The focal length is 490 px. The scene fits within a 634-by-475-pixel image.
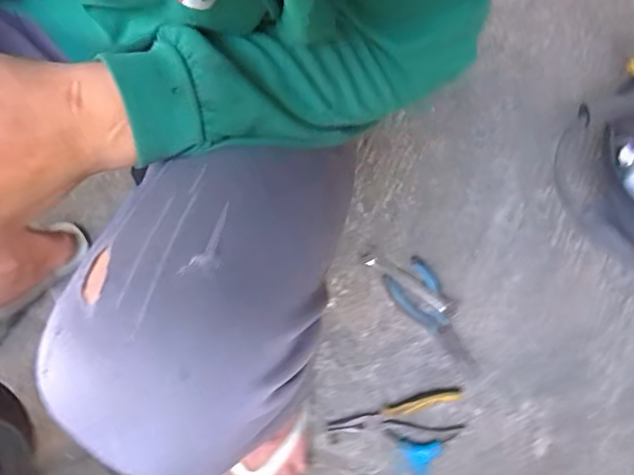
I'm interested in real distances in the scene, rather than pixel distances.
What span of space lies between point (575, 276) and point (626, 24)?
1.463 feet

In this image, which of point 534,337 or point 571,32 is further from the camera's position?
point 571,32

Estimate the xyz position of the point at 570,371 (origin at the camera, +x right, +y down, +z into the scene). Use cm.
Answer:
(35.8, 19.0, 64.0)

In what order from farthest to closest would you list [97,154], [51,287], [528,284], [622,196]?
[51,287] > [528,284] > [622,196] > [97,154]

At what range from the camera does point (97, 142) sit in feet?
0.875

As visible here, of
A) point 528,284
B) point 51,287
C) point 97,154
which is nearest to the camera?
point 97,154

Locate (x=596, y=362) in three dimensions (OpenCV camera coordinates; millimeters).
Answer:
(398, 178, 642)

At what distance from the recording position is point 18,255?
681 millimetres

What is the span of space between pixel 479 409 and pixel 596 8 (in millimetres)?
708

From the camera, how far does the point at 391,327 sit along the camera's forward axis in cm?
70.7

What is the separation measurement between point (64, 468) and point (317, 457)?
0.359m

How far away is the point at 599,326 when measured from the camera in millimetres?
654

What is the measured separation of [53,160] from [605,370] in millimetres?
695

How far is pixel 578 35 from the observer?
0.799 metres

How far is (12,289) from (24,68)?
0.563 meters

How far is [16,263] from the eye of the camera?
2.243 feet

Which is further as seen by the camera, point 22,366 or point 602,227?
point 22,366

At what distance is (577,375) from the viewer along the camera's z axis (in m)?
0.639

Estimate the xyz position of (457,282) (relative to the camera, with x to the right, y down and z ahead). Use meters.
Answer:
(0.219, 0.070, 0.722)

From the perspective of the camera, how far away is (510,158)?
75.6 cm

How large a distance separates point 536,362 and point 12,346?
74.8cm

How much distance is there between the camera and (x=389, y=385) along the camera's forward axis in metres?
0.675
